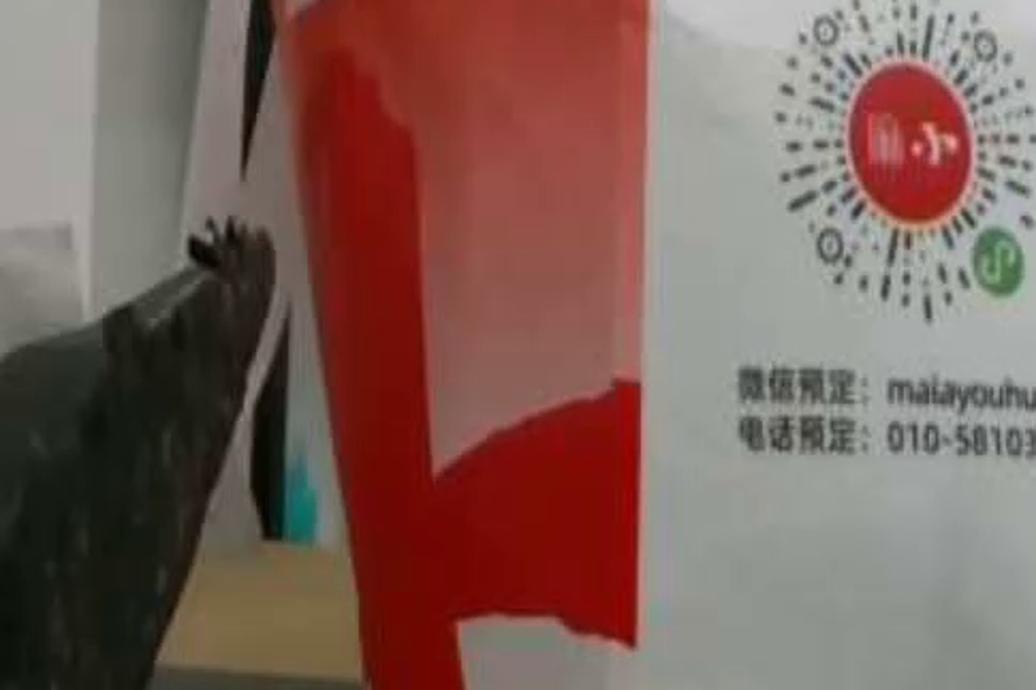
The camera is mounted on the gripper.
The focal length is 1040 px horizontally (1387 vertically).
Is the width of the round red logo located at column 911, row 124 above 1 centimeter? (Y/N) Y
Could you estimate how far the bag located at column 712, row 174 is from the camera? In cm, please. 18.2 centimeters
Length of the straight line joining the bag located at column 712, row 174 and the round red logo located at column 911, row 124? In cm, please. 3.6 centimeters
